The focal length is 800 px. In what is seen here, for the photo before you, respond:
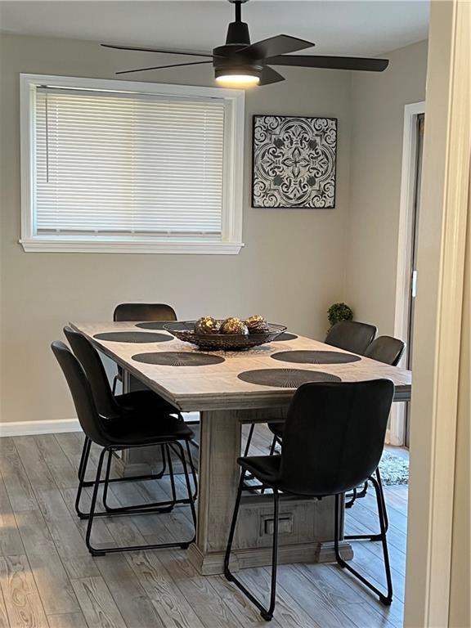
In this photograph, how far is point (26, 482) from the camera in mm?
4328

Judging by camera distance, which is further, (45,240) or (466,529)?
(45,240)

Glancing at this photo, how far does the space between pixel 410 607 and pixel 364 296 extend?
3.97m

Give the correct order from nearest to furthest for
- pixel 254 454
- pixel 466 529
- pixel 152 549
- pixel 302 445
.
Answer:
pixel 466 529
pixel 302 445
pixel 152 549
pixel 254 454

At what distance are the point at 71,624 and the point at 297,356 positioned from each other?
1.58m

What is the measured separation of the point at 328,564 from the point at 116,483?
4.74 ft

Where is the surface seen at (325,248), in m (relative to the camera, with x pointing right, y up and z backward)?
(0.68, 0.50, -6.00)

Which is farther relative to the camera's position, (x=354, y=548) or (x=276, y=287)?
(x=276, y=287)

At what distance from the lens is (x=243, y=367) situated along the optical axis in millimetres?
3434

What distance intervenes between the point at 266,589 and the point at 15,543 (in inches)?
45.6

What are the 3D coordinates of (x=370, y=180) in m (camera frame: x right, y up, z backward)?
(0.97, 0.95, -5.70)

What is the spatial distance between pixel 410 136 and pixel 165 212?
1.75m

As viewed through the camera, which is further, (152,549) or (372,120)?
(372,120)

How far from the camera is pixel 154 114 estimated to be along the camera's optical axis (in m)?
5.52

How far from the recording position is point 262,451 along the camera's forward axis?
507 cm

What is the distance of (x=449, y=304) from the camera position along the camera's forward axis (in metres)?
1.87

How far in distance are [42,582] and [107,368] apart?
2.52 meters

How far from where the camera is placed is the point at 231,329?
387 cm

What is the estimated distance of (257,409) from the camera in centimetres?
314

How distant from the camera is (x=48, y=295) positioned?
17.4 ft

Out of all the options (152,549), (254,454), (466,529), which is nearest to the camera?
(466,529)

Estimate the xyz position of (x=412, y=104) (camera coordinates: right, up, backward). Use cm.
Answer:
(114, 135, -512)

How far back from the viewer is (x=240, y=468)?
3.37 metres
